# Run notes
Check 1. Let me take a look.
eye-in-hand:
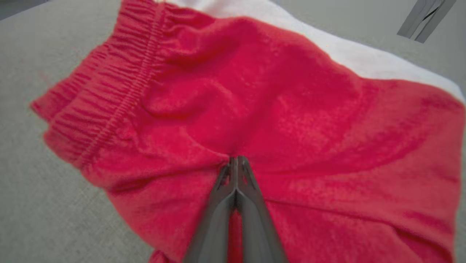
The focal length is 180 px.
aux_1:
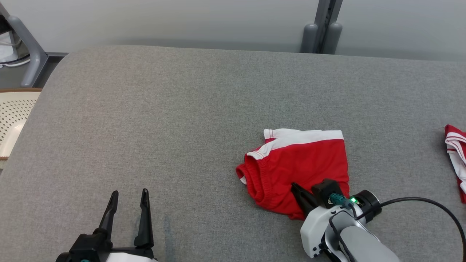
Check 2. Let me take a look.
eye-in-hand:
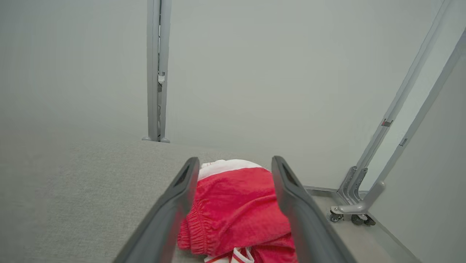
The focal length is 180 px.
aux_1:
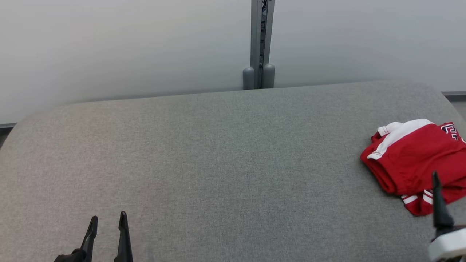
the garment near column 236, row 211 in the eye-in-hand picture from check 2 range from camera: 227 millimeters
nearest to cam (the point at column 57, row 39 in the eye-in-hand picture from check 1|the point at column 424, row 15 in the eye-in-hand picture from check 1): The point at column 57, row 39 in the eye-in-hand picture from check 1
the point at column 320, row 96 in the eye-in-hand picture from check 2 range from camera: 736 millimeters
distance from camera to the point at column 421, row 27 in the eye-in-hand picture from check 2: 654 millimeters
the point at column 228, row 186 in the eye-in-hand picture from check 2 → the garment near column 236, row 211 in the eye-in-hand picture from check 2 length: 37 millimeters
